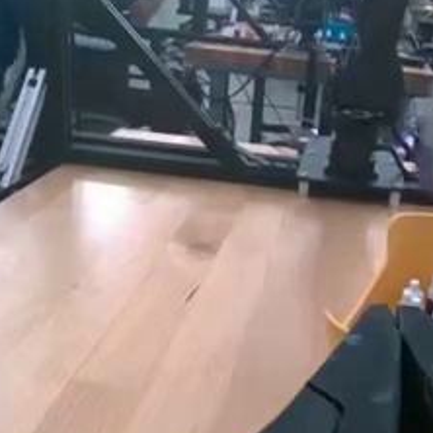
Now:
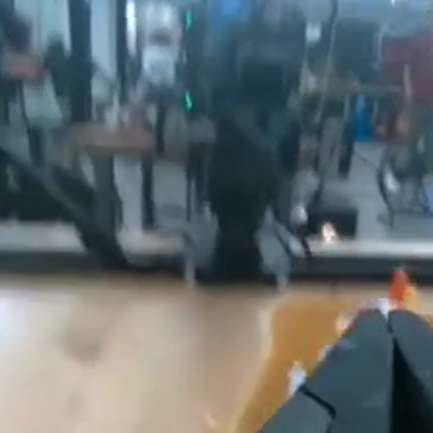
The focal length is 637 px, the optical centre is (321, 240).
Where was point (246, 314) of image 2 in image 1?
[359, 228]
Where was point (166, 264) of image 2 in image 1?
[280, 174]
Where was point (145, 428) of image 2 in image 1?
[256, 324]
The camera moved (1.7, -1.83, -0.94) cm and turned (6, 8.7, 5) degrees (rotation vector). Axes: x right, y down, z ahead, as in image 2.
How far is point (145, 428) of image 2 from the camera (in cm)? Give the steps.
Same point in image 1: (256, 324)
Lens distortion: small
Corrected for the turn = (256, 324) rotated by (-6, -8.7, -5) degrees = (165, 406)
Parallax in y = 406 - 428 = -22 px
Pixels from centre = 406 - 240 = 166 px
Depth = (focal length × move down - pixels from centre × move ahead) / parallax = (637 × (-1.83) - 166 × (-0.94)) / (-22) = (-1165.71 - (-156.04)) / (-22) = -1009.67 / (-22) = 45.9 cm
